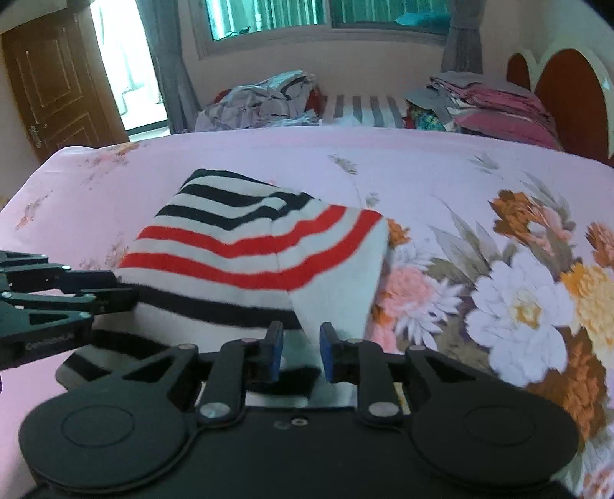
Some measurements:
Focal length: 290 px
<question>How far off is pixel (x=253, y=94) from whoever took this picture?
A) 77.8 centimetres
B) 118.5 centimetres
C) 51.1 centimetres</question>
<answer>B</answer>
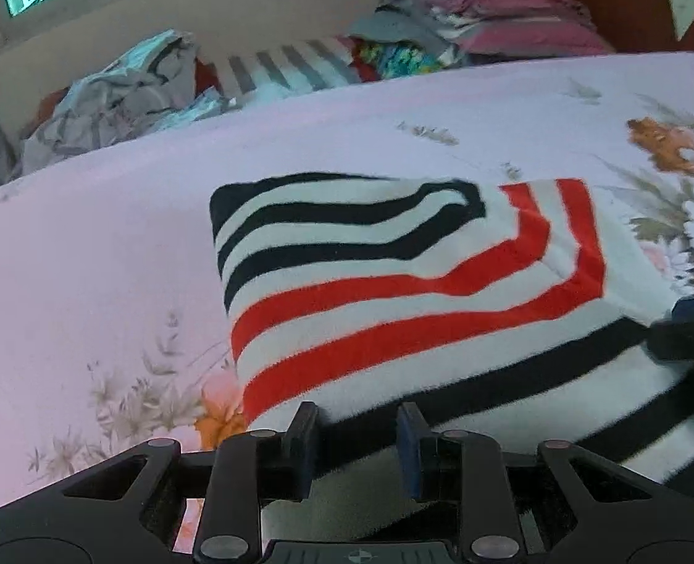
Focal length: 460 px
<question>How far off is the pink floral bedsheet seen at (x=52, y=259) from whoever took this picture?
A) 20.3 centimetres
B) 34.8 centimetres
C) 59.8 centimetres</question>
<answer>B</answer>
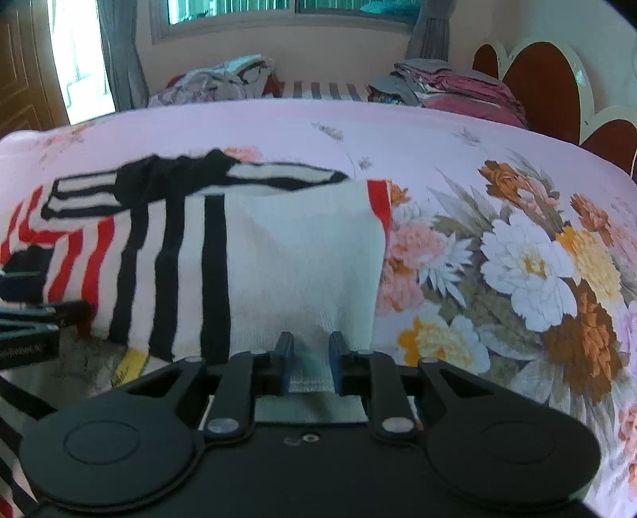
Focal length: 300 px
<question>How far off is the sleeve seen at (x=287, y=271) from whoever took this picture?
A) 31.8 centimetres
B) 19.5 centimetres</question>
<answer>B</answer>
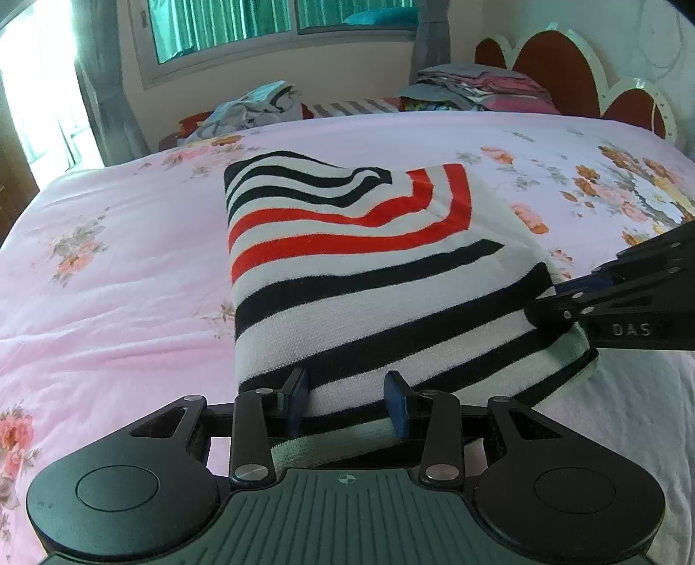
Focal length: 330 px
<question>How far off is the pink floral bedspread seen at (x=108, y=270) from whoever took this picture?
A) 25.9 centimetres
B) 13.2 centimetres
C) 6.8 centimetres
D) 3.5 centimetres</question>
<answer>A</answer>
